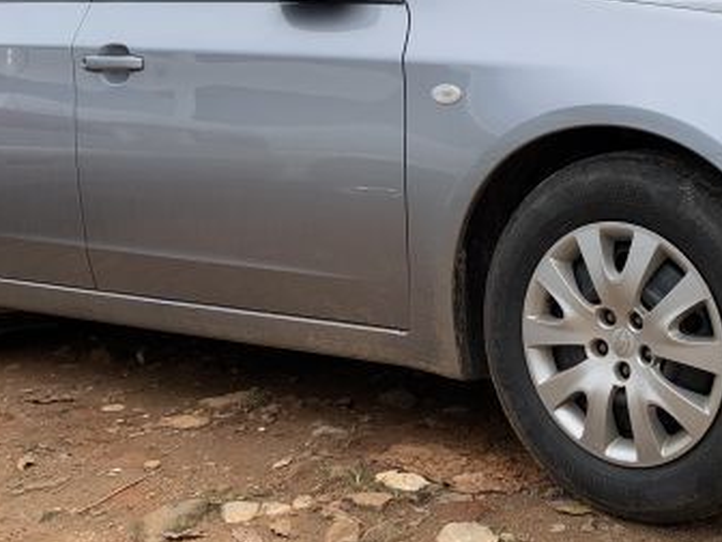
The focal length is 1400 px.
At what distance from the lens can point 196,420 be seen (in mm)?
3857

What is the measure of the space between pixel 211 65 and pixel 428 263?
80cm

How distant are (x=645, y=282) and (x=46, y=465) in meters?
1.72

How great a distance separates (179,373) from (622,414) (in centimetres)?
190

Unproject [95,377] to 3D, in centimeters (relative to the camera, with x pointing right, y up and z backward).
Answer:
(-80, -32, -444)

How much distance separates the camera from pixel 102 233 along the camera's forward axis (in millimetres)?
3831

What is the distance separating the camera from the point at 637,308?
2.69m

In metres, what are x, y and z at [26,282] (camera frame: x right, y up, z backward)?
(-0.95, -0.03, -4.18)

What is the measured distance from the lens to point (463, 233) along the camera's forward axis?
9.86 feet

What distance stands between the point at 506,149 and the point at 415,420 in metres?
1.01

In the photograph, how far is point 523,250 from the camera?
2860 mm

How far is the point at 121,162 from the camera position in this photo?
3705 millimetres

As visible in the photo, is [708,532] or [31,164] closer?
[708,532]

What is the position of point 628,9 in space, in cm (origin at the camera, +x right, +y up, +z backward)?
(54, 53, -278)

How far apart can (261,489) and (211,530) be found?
23 cm

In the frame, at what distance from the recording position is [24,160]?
403 cm

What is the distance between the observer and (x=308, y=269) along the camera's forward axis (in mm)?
3305

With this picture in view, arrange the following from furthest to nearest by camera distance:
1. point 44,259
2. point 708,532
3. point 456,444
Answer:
point 44,259 > point 456,444 > point 708,532

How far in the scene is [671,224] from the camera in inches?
103

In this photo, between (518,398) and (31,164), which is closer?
(518,398)

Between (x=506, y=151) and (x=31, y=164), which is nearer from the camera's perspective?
(x=506, y=151)

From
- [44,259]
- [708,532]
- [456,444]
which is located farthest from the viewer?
[44,259]

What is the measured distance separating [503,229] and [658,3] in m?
0.59
